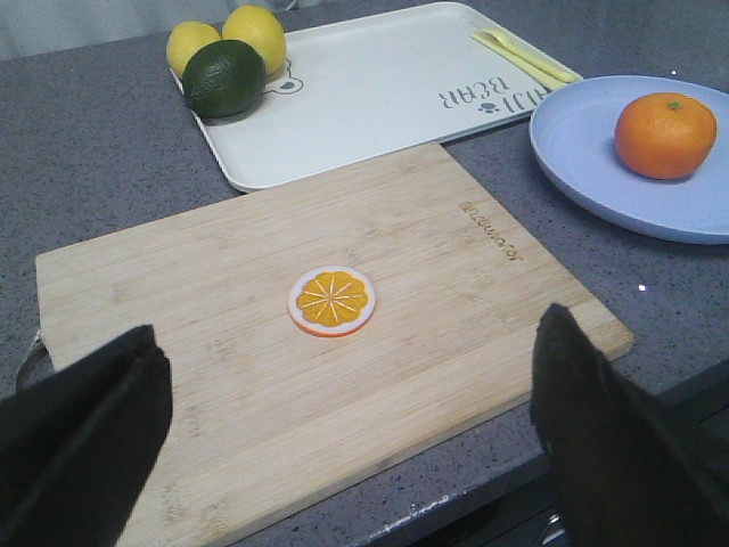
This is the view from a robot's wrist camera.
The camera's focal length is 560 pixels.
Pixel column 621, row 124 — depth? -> 18.3 in or so.
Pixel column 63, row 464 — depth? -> 2.8 in or so.
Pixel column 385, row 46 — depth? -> 25.8 in or so.
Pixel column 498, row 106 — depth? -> 21.9 in or so.
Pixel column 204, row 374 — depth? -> 12.8 in or so.
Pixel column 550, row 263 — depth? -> 15.1 in or so.
